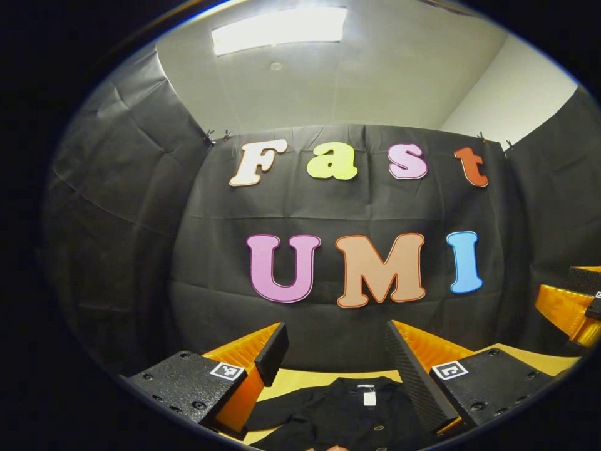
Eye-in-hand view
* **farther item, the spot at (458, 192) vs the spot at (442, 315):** The spot at (458, 192).
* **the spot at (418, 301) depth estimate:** 0.581 metres.
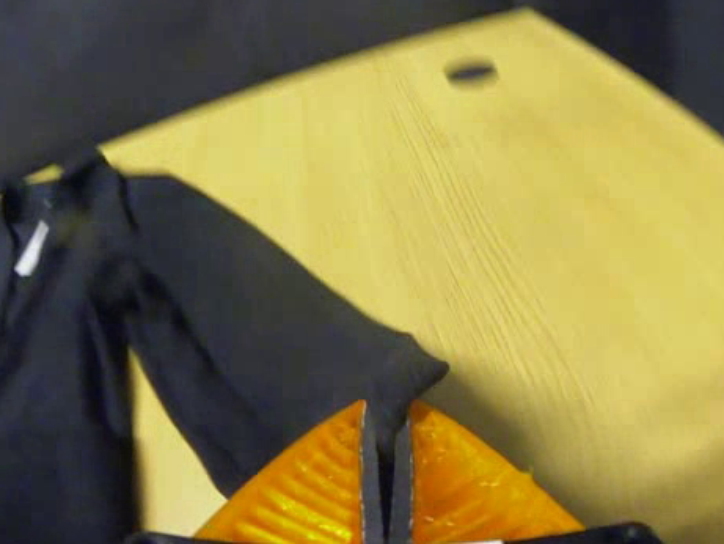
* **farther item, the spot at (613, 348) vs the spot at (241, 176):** The spot at (241, 176).
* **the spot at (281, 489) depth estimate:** 0.101 metres.
